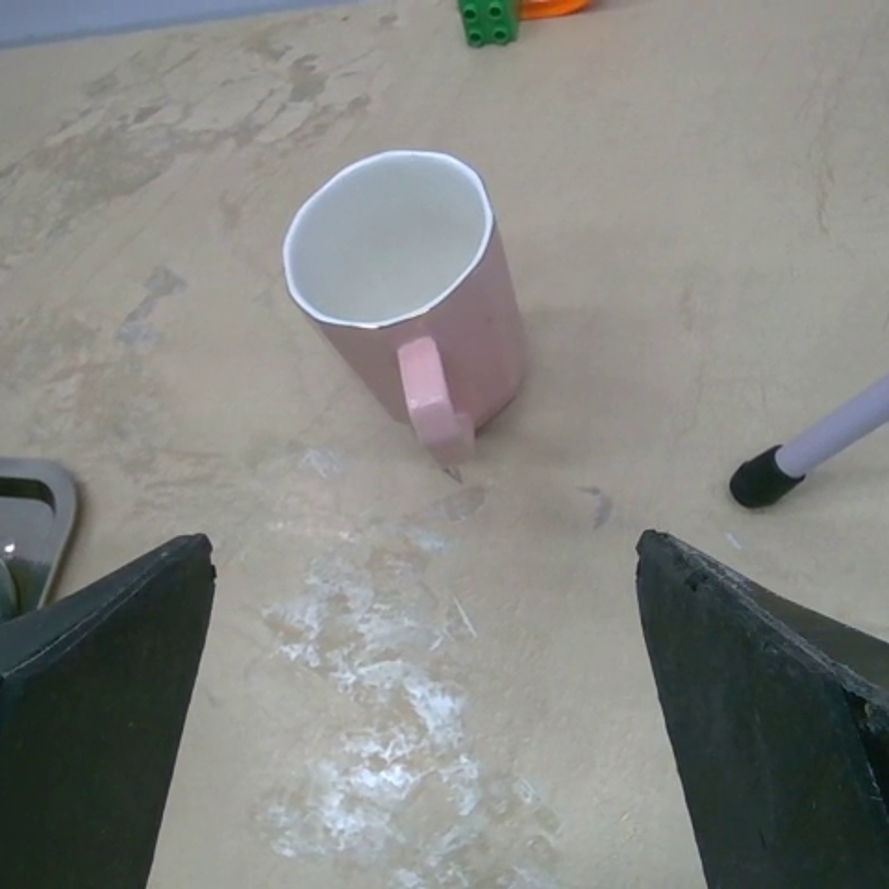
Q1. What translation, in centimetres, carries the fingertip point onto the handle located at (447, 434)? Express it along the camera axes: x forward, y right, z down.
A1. (13.1, 0.9, -3.4)

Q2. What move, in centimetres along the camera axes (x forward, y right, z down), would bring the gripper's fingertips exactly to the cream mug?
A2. (18.9, -1.3, -11.0)

